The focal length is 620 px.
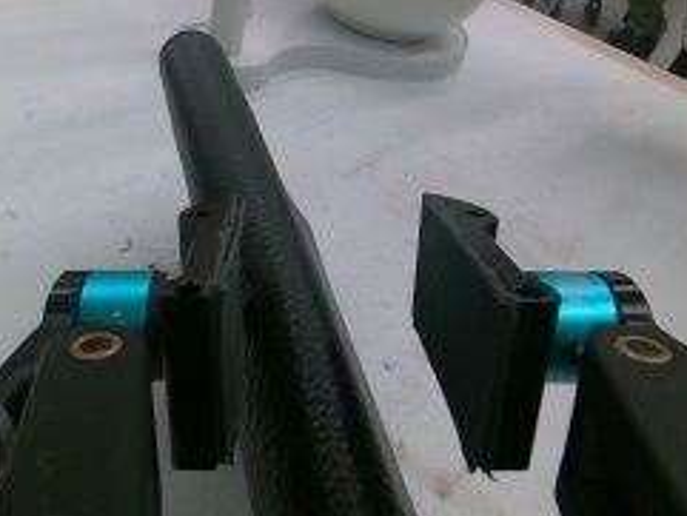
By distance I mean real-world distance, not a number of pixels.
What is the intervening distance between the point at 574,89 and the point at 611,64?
101 millimetres

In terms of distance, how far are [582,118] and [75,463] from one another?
1.437 feet

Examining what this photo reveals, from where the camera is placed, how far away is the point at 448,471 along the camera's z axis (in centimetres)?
19.2

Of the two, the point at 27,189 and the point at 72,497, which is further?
the point at 27,189

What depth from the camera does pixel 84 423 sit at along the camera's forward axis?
5.9 cm

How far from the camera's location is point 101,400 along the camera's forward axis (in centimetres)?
6.3

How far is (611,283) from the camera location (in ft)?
0.299

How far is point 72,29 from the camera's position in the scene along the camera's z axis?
1.102 ft

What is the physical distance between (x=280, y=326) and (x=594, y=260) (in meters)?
0.227

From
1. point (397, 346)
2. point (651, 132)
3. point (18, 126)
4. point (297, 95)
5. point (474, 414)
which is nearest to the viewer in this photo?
point (474, 414)

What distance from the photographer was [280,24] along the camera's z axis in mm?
385

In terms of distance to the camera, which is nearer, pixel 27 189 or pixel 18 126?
pixel 27 189

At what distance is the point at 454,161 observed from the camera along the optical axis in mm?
340

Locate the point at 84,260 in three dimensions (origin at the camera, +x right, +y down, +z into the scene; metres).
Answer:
(-0.092, 0.001, 0.211)

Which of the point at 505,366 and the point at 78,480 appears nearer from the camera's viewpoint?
the point at 78,480

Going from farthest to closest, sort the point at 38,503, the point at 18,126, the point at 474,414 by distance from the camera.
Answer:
1. the point at 18,126
2. the point at 474,414
3. the point at 38,503

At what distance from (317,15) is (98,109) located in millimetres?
187

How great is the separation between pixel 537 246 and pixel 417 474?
0.148 meters

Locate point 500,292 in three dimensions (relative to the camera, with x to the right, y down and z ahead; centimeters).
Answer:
(2.1, 0.5, 8.6)

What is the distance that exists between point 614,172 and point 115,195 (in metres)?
0.290

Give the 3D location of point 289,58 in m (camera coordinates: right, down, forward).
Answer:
(-0.033, -0.119, 0.364)

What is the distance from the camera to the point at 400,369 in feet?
0.712

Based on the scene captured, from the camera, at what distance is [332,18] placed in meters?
0.417
